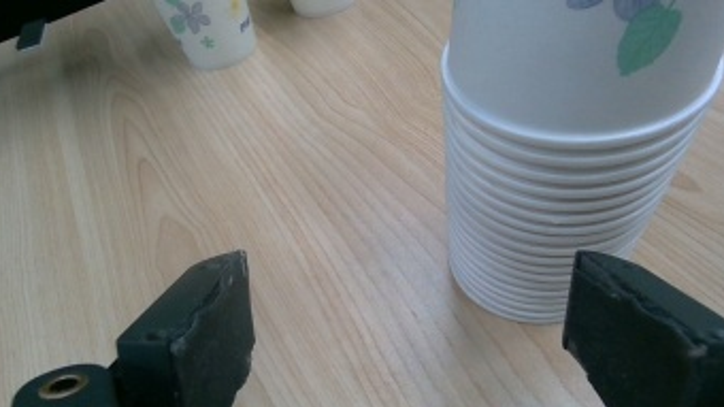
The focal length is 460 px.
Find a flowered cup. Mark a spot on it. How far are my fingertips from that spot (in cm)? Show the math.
Where the fingertips would meet: pixel (408, 282), depth ≈ 11.2 cm
Flowered cup: pixel (211, 24), depth ≈ 31.0 cm
Forward = object depth - fingertip depth = 31.0 - 11.2 = 19.8 cm
Right of the fingertips ≈ -11.6 cm
Down from the fingertips ≈ -16.2 cm
Straight-line distance = √(forward² + right² + down²) = √(19.8² + (-11.6)² + (-16.2)²) = 28.1 cm
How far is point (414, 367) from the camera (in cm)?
18.3
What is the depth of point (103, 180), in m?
0.28
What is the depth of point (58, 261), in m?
0.25
